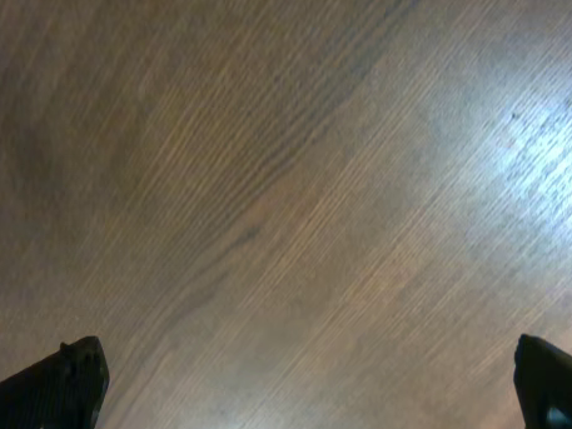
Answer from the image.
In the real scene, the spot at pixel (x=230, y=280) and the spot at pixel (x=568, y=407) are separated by 0.20 m, point to point.
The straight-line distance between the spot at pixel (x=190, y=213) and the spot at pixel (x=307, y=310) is 0.10 m.
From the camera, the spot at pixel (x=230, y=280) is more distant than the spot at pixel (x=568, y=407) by 0.18 m.
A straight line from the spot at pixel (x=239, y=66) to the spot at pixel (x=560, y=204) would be 0.21 m long.
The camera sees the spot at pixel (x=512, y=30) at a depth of 0.21 m.
